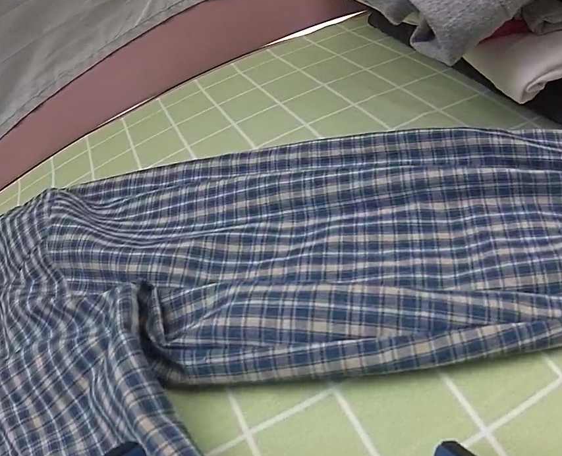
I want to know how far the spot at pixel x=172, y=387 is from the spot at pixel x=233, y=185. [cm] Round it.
12 cm
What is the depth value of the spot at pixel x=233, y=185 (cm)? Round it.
27 cm
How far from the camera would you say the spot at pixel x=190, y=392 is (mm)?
194 mm
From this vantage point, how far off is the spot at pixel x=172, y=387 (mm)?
197 mm
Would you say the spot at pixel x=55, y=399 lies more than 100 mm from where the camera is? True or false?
True
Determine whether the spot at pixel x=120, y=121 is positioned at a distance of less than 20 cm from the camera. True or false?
False
